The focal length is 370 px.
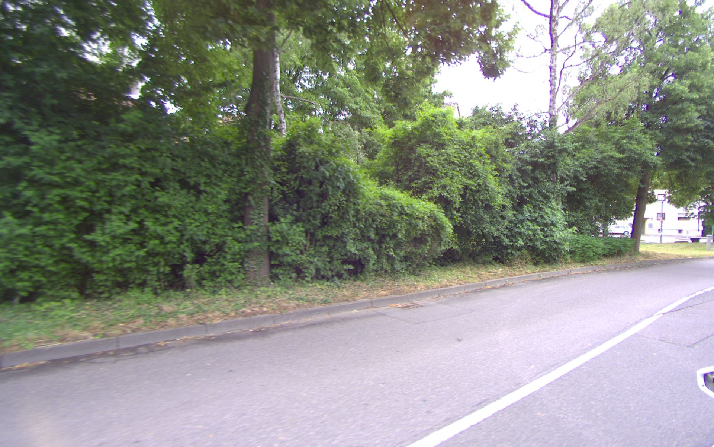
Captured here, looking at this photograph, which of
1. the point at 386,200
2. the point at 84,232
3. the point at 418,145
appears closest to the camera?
the point at 84,232

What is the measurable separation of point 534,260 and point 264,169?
10133mm

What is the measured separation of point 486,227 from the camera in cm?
1106

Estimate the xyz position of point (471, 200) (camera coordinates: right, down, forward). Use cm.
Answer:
(323, -70, 1060)

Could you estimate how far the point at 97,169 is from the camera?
5109 millimetres

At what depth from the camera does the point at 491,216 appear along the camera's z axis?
10.8 metres

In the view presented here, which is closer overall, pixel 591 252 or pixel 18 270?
pixel 18 270

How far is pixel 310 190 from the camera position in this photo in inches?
272

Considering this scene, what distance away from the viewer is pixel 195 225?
5.86m

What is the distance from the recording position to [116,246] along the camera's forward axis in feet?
17.4

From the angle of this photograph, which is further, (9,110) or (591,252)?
(591,252)

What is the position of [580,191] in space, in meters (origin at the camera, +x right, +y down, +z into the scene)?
(9.10, -1.37, 15.07)

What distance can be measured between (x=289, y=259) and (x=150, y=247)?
96.0 inches

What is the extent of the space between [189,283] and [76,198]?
2078 millimetres

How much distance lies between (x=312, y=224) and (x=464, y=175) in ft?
15.8

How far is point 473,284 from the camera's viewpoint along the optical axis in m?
9.22

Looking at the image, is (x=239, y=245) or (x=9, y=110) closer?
(x=9, y=110)

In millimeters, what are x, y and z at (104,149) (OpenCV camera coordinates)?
(-3518, -1013, 5040)

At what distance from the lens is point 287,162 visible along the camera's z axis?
7.38 m

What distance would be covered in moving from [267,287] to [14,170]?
3.79 m

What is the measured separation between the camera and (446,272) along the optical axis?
32.3 ft

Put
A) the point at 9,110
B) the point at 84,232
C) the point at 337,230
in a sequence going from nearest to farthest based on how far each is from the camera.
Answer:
the point at 9,110 < the point at 84,232 < the point at 337,230

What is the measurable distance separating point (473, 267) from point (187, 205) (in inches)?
316
